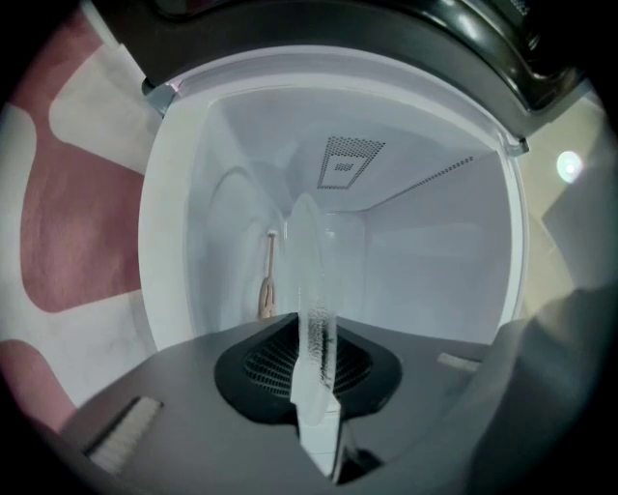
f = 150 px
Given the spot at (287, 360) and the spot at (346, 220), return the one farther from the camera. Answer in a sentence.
The spot at (346, 220), it's more distant.

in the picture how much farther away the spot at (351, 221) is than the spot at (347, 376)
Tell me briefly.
Looks like 224 mm.

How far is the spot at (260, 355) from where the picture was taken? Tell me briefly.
Estimated at 64 mm.

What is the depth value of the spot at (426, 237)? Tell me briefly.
Looks like 146 mm.

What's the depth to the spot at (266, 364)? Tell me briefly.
68 mm.

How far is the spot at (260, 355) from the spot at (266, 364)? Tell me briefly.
approx 11 mm

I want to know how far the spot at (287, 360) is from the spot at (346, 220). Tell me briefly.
Looks like 265 mm.

